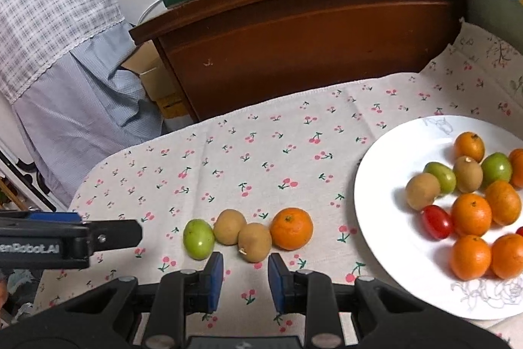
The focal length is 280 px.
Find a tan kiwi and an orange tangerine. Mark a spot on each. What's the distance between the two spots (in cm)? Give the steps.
Tan kiwi: at (231, 226), depth ~ 22.3 cm
Orange tangerine: at (291, 228), depth ~ 20.1 cm
Offset across the image ~ 4.5 cm
Depth offset = 22.3 - 20.1 = 2.2 cm
Distance = sqrt(offset across the image**2 + depth offset**2) = sqrt(4.5**2 + 2.2**2) = 5.0 cm
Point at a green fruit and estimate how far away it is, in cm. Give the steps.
Pixel: (198, 239)
Edges: (199, 218), (199, 260)
Size in pixels = 260 - 218 = 42 px
Actual size ~ 3.5 cm
Depth = focal length * actual size / size in pixels = 280 * 3.5 / 42 = 23.3 cm
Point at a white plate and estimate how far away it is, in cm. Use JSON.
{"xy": [379, 211], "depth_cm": 19.5}
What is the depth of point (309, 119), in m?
0.318
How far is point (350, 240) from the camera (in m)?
0.201
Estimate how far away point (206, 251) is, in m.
0.224
